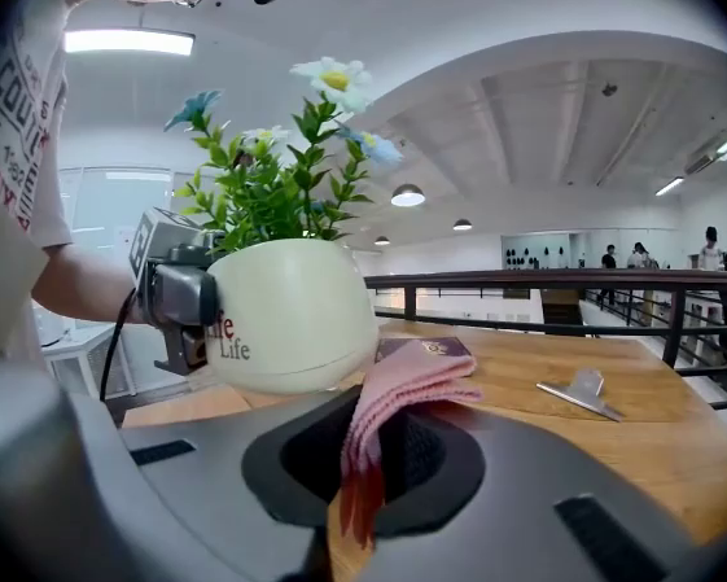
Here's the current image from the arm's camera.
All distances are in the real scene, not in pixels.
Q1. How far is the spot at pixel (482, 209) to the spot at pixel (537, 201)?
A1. I'd say 60.3 in.

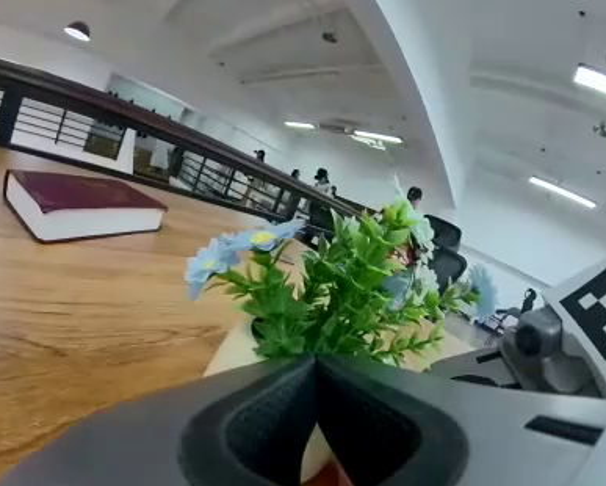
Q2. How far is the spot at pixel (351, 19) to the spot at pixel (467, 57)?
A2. I'd say 61.1 in.

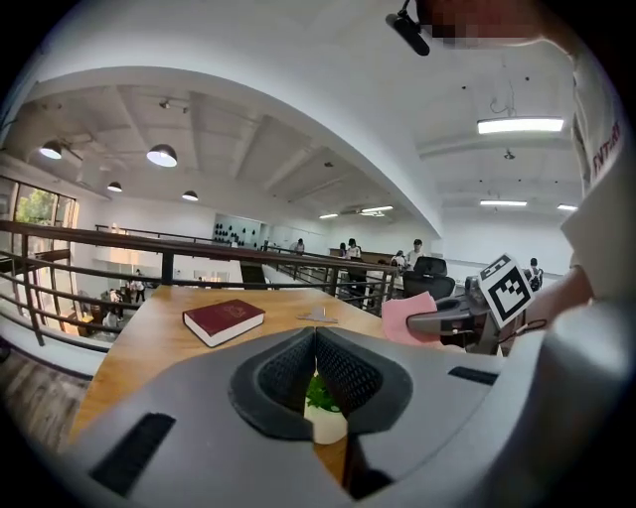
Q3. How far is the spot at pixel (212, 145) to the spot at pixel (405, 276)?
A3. I'd say 202.2 in.

